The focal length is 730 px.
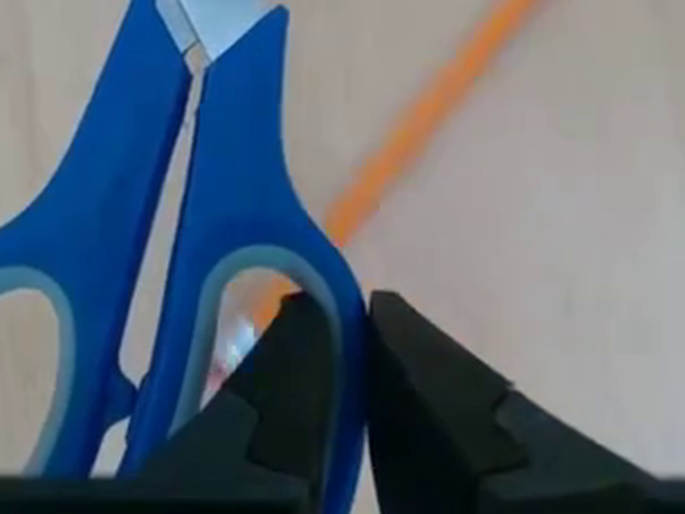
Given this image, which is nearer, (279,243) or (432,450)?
(432,450)

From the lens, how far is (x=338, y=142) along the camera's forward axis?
22.3cm

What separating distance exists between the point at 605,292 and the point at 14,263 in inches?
6.95

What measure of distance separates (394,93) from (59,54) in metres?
0.106

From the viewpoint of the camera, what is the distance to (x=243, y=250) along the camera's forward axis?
104 millimetres

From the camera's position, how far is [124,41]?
10.7cm

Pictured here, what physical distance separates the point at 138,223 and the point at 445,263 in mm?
135

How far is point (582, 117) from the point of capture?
0.747 ft

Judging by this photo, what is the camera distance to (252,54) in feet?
0.358

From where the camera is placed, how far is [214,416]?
0.231ft

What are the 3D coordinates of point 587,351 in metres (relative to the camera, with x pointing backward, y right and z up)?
(-0.222, 0.071, -0.027)

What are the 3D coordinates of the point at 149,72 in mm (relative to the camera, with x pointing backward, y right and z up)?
(-106, -29, 28)

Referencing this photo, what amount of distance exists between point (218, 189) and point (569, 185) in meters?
0.149

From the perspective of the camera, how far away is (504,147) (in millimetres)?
226

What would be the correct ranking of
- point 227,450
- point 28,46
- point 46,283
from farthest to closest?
1. point 28,46
2. point 46,283
3. point 227,450

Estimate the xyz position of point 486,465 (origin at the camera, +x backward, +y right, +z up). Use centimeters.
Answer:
(-6.4, 1.2, -1.8)

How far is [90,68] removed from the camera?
0.220m

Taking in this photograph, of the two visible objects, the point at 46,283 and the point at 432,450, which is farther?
the point at 46,283

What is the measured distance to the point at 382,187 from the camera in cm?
22.3

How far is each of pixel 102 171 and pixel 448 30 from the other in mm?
154

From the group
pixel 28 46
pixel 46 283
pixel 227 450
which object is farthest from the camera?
pixel 28 46

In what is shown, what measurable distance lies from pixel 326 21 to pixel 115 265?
15.0 centimetres

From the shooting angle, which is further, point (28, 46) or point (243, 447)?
point (28, 46)
